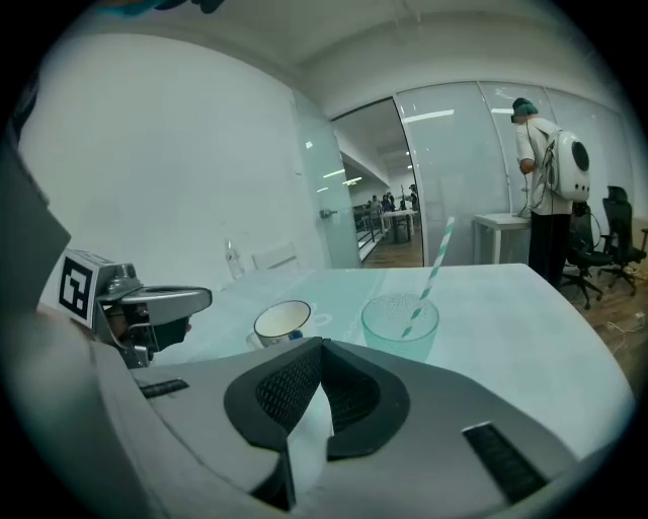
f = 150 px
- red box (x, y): No red box in this image
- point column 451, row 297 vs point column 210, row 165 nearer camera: point column 451, row 297
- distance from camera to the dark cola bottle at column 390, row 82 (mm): Dark cola bottle not found
